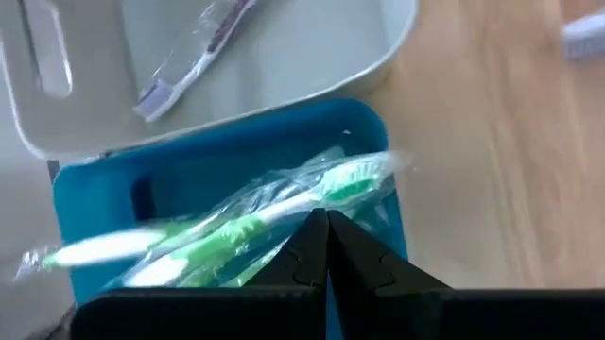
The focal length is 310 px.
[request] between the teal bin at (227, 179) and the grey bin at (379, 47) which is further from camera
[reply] The teal bin.
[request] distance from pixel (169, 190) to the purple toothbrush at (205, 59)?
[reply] ~95 mm.
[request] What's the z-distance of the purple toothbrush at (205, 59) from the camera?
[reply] ~201 mm.
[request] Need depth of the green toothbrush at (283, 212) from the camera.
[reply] ~156 mm.
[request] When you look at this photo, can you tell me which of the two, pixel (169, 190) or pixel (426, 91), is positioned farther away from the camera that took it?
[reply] Pixel (169, 190).
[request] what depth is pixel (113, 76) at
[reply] ~209 mm.
